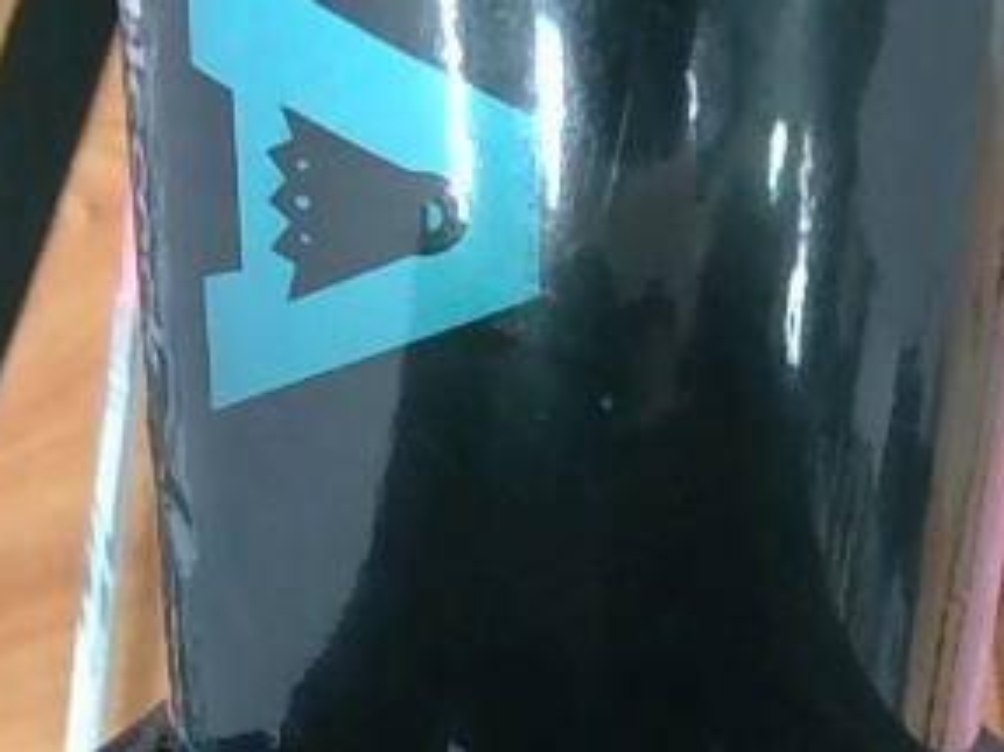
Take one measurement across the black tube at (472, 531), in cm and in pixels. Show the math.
Real size ≈ 5.6 cm
Edge pixels: (166, 531), (998, 531)
Size in pixels = 998 − 166 = 832 px
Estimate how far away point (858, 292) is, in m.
0.088
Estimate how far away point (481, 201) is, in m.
0.083
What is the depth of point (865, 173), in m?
0.086
